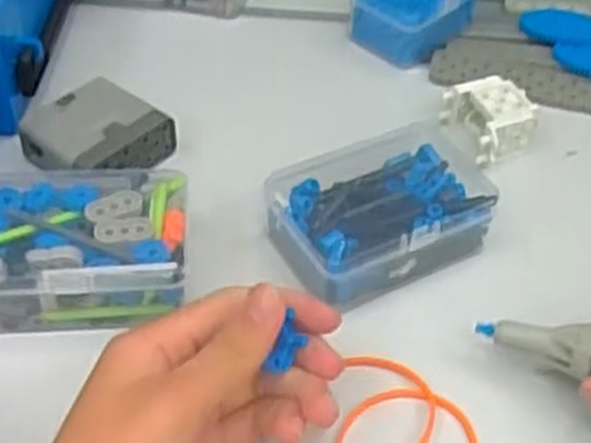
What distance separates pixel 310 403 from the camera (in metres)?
0.34

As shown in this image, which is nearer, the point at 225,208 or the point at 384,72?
the point at 225,208

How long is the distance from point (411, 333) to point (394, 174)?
0.08m

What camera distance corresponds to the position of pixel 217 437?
35.5 centimetres

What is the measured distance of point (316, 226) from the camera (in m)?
0.42

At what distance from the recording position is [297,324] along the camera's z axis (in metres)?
0.36

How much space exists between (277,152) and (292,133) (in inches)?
0.67

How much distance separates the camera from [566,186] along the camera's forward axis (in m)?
0.48

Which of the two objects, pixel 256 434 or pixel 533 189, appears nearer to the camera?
pixel 256 434

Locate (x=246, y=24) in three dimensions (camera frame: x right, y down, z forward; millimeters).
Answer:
(-28, -115, 564)

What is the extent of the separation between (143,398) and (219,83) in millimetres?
240

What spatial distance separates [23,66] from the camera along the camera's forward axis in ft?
1.56

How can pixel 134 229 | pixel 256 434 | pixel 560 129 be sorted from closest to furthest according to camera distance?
pixel 256 434 < pixel 134 229 < pixel 560 129

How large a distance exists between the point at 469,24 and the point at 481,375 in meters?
0.26

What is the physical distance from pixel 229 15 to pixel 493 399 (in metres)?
0.29

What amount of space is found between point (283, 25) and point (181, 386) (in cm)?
30.5

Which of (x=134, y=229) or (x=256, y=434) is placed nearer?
(x=256, y=434)

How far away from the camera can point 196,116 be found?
0.49 metres

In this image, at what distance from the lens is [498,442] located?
37.3 centimetres

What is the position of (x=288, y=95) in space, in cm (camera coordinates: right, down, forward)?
(-0.3, -6.8, 51.7)

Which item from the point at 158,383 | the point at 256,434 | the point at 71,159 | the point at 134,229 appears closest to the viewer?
the point at 158,383

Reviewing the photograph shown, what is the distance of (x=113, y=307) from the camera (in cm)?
40.3

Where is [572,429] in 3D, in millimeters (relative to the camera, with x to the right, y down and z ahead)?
(112, 84, 373)
